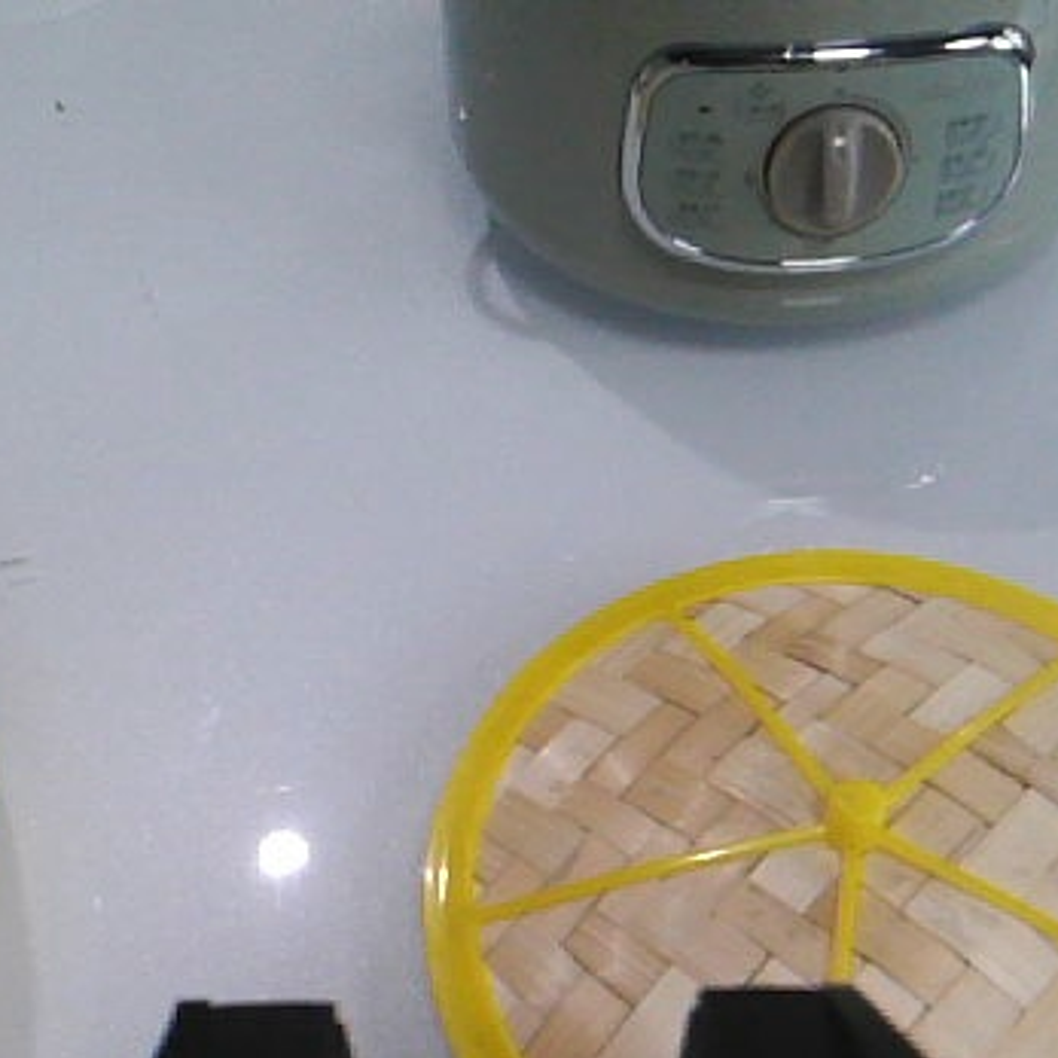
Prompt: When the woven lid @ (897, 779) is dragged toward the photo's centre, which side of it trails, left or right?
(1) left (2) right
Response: 2

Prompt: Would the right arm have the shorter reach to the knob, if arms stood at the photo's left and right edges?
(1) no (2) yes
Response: 2

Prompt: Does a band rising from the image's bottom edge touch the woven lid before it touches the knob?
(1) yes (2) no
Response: 1

